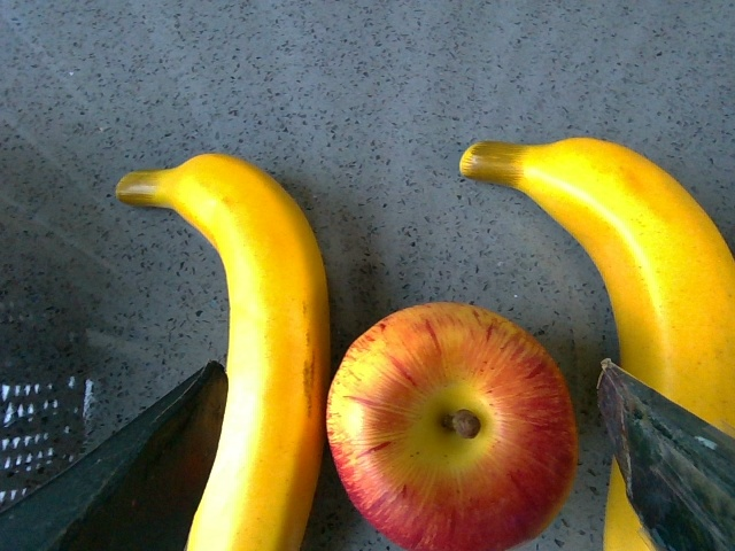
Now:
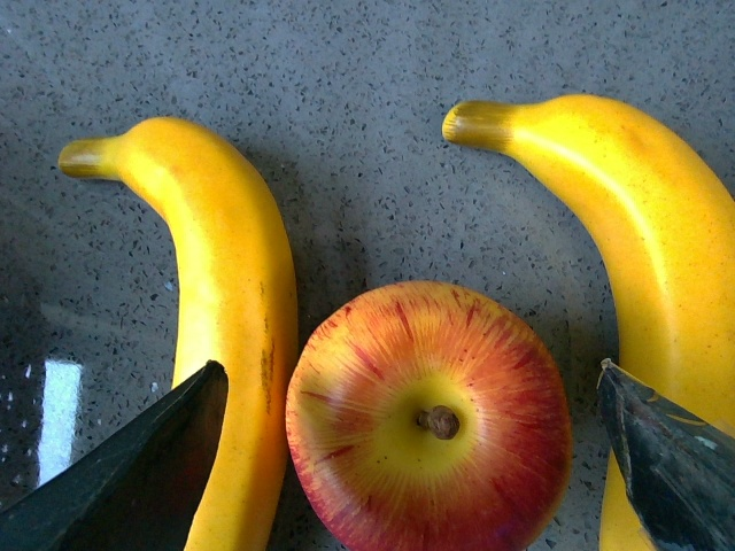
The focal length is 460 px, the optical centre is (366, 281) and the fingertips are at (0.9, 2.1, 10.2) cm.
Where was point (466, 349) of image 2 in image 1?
[486, 361]
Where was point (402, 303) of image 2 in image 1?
[431, 321]
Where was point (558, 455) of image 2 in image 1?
[565, 453]
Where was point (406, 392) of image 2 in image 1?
[435, 397]
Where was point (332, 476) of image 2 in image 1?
[372, 468]
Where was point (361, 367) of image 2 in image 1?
[397, 375]
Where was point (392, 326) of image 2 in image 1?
[423, 340]
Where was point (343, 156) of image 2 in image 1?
[370, 188]
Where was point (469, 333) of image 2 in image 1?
[488, 347]
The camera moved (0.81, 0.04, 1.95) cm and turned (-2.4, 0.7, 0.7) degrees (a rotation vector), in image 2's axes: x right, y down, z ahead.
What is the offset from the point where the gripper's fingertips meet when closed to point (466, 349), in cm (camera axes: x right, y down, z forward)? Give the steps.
Same point in image 1: (486, 361)
Lens distortion: small
Corrected for the turn = (486, 361) rotated by (2.4, -0.7, -0.7) degrees = (480, 340)
Disparity in x = 480 − 466 = 14 px
Pixels from centre = 480 − 366 = 114 px
Depth = (focal length × move right − pixels from centre × move ahead) ÷ disparity = (460 × 0.81 − 114 × 1.95) ÷ 14 = (372.6 − 222.3) ÷ 14 = 150.3 ÷ 14 = 10.7 cm
Right of the camera = (x − centre x) × depth ÷ focal length = (466 − 366) × 10.7 ÷ 460 = 2.3 cm
Down from the camera = (y − centre y) × depth ÷ focal length = (349 − 281) × 10.7 ÷ 460 = 1.6 cm
From the fingertips = (right, down, depth) − fingertips = (2.3, 1.6, 10.7) − (0.9, 2.1, 10.2) = (1.4, -0.5, 0.5) cm
Would the fingertips close on that exact spot? maybe
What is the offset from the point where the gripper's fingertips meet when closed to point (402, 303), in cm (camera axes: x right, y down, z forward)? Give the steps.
Same point in image 1: (431, 321)
Lens distortion: small
Corrected for the turn = (431, 321) rotated by (2.4, -0.7, -0.7) degrees = (425, 301)
Disparity in x = 425 − 402 = 23 px
Pixels from centre = 425 − 366 = 59 px
Depth = (focal length × move right − pixels from centre × move ahead) ÷ disparity = (460 × 0.81 − 59 × 1.95) ÷ 23 = (372.6 − 115.05) ÷ 23 = 257.55 ÷ 23 = 11.2 cm
Right of the camera = (x − centre x) × depth ÷ focal length = (402 − 366) × 11.2 ÷ 460 = 0.9 cm
Down from the camera = (y − centre y) × depth ÷ focal length = (303 − 281) × 11.2 ÷ 460 = 0.5 cm
From the fingertips = (right, down, depth) − fingertips = (0.9, 0.5, 11.2) − (0.9, 2.1, 10.2) = (0.0, -1.6, 1.0) cm
Would the fingertips close on that exact spot? no
